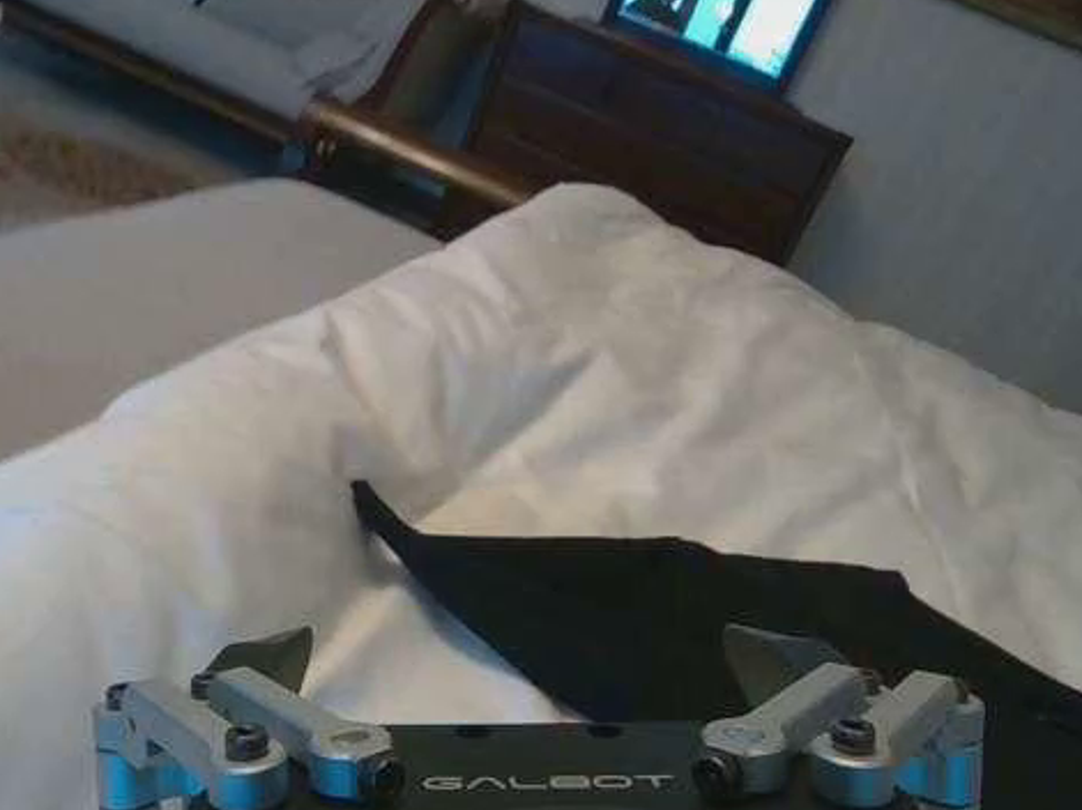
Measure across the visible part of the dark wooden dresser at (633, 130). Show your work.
Actual span: about 112.7 cm
Edge pixels: (487, 80), (822, 195)
Span in pixels = sqrt((822 - 487)^2 + (195 - 80)^2) = 354 px
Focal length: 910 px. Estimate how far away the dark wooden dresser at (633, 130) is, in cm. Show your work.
Distance from the camera = focal length * actual span / span in pixels = 910 * 112.7 / 354 = 289.7 cm
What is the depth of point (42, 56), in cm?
351.4
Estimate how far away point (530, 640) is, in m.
0.388
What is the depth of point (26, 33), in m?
3.679
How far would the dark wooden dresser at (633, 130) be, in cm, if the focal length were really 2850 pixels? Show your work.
Distance from the camera = focal length * actual span / span in pixels = 2850 * 112.7 / 354 = 907.3 cm
